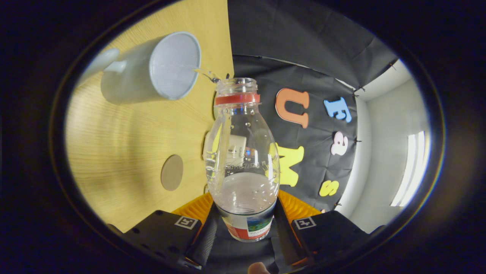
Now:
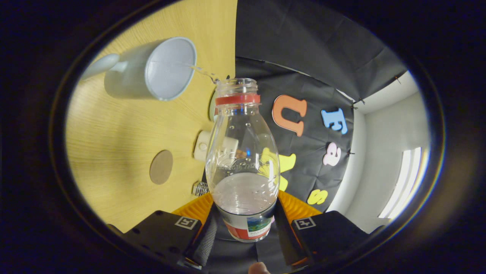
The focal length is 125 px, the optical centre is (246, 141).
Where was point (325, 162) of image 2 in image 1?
[334, 152]
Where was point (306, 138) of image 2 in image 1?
[312, 129]
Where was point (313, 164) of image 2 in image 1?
[322, 155]
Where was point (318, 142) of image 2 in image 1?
[324, 133]
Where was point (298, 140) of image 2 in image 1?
[304, 132]
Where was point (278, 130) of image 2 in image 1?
[283, 123]
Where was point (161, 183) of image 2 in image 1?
[173, 189]
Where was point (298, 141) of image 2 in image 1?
[304, 133]
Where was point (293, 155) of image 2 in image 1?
[301, 147]
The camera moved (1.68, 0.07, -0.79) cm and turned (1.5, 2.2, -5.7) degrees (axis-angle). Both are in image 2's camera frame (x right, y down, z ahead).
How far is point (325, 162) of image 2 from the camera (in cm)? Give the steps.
Same point in image 1: (334, 152)
Lens distortion: too large to triangulate
Depth by eye ~ 101.6 cm
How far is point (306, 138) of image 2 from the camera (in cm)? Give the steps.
Same point in image 1: (312, 129)
Lens distortion: too large to triangulate
Depth by eye ~ 96.4 cm
